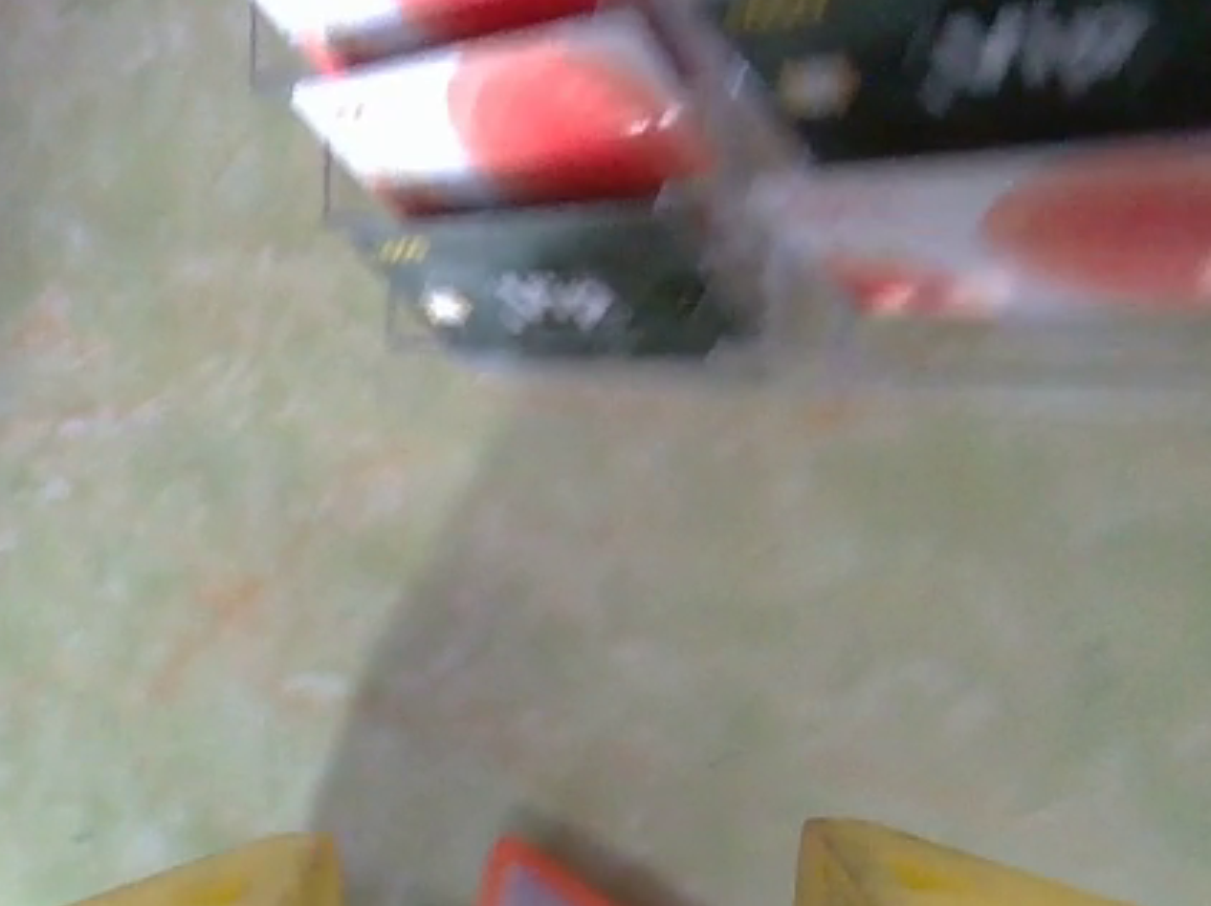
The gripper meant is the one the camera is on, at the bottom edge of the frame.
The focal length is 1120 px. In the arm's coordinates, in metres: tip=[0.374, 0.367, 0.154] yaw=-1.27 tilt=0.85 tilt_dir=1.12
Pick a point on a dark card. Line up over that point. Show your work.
Dark card: pixel (586, 282)
Going straight down, the gripper lands at: (1068, 695)
Offset right in the image ≈ -0.076 m
Offset up in the image ≈ 0.082 m
Image right, in the arm's axes = (cos(yaw), sin(yaw)) = (cos(-1.27), sin(-1.27)) = (0.296, -0.955)
Image up, in the arm's axes = (-sin(yaw), cos(yaw)) = (0.955, 0.296)
Move = offset right · image right + offset up · image up = -0.076 · (0.296, -0.955) + 0.082 · (0.955, 0.296) = (0.056, 0.097) m
Goal = tip + move = (0.374, 0.367) + (0.056, 0.097) = (0.430, 0.464) m
Distance to move = √(0.056² + 0.097²) = 0.112 m
Already lined up (within 0.02 m)? 0.112 ≥ 0.02, so no
